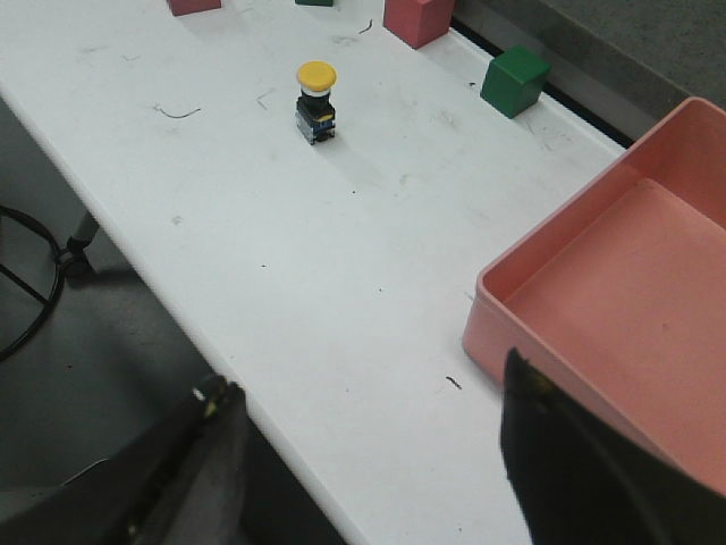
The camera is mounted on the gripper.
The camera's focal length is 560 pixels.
- What is the Euclidean distance from the gripper fingertips to the pink bin seen at column 608, row 295, in millimetres?
- Around 438 mm
